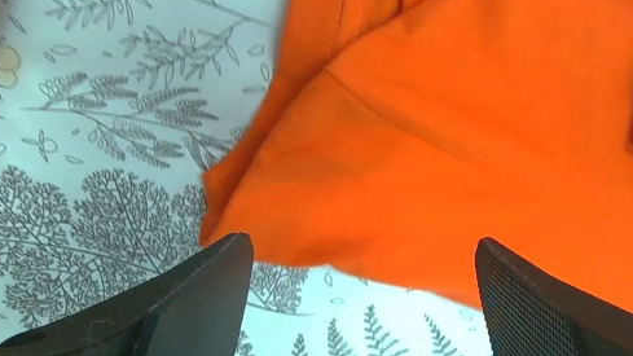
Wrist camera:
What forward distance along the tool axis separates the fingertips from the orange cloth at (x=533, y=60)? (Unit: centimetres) 10.1
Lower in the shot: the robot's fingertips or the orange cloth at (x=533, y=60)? the robot's fingertips
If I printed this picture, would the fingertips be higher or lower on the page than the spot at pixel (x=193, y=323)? higher
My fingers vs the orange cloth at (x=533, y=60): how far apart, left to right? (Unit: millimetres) right 74
